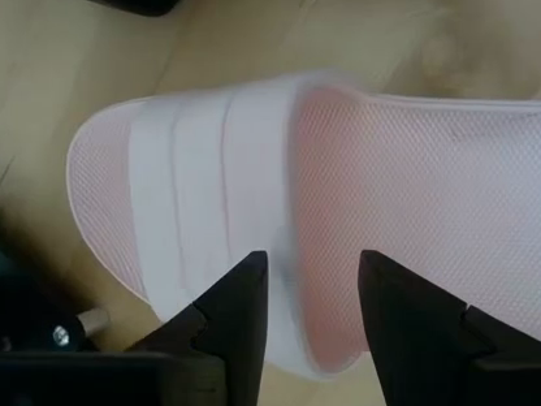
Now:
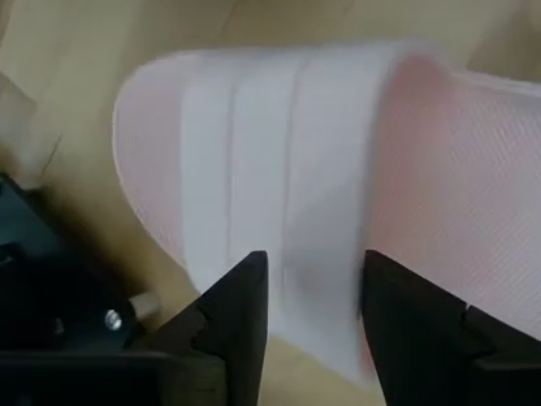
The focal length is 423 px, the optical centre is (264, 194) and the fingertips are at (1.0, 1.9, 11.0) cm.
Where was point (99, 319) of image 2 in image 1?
[47, 336]
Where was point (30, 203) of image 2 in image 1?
out of view
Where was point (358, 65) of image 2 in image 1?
[274, 98]
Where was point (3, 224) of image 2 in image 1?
out of view
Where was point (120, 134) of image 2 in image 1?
[74, 174]
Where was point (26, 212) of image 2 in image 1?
out of view
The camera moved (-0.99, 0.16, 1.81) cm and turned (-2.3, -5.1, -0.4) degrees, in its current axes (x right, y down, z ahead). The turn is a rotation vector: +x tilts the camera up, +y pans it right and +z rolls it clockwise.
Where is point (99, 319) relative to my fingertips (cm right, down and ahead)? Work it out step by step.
In image 1: (47, 336)
Lens distortion: small
With the camera's turn undone = (47, 336) rotated by (2.3, 5.1, 0.4) degrees = (94, 311)
Disparity in y = 311 - 319 = -8 px, too small to triangulate
Depth ~ 19.6 cm
Right of the camera = (x - centre x) * depth / focal length = (99 - 264) * 19.6 / 423 = -7.6 cm
Down from the camera = (y - centre y) * depth / focal length = (319 - 194) * 19.6 / 423 = 5.8 cm
From the fingertips = (right, down, depth) - fingertips = (-7.6, 5.8, 19.6) - (1.0, 1.9, 11.0) = (-8.6, 3.9, 8.6) cm
Would closing now pinch that exact spot? no
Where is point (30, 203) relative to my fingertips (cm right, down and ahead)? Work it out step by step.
In image 1: out of view, so can't triangulate
Depth ~ 21.5 cm
Right of the camera = (x - centre x) * depth / focal length = (30 - 264) * 21.5 / 423 = -11.9 cm
Down from the camera = (y - centre y) * depth / focal length = (203 - 194) * 21.5 / 423 = 0.5 cm
From the fingertips = (right, down, depth) - fingertips = (-11.9, 0.5, 21.5) - (1.0, 1.9, 11.0) = (-12.9, -1.4, 10.5) cm
Would closing now pinch that exact spot? no
